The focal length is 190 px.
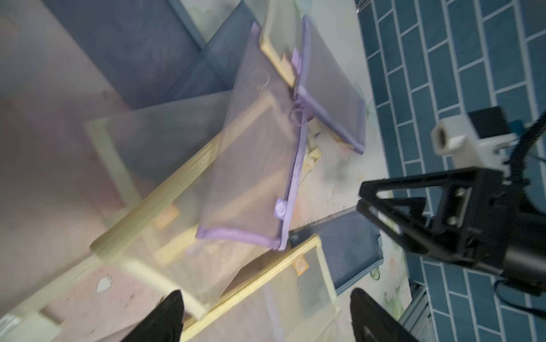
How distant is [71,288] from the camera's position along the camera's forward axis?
0.501 feet

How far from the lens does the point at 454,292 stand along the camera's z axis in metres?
0.47

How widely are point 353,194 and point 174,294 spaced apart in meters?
0.36

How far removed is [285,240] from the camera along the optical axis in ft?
0.74

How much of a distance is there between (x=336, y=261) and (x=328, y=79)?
0.28 meters

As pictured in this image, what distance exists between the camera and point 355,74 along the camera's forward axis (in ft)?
1.40

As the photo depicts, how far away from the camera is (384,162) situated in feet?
1.52

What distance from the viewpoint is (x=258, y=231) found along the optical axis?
20.3cm

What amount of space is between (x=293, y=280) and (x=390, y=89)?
1.669ft

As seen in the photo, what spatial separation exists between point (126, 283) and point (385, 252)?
468 mm

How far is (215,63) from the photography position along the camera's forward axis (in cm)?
23.5

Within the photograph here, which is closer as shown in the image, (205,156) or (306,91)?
(205,156)

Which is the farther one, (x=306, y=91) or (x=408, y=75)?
(x=408, y=75)

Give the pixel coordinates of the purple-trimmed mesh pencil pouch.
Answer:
(256, 165)

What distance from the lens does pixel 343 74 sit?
364 millimetres

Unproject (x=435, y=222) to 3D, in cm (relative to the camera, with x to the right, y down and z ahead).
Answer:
(12.4, 2.8, 14.1)

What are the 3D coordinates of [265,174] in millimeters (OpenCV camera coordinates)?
(-3, -7, 214)

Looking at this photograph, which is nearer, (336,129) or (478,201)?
(478,201)
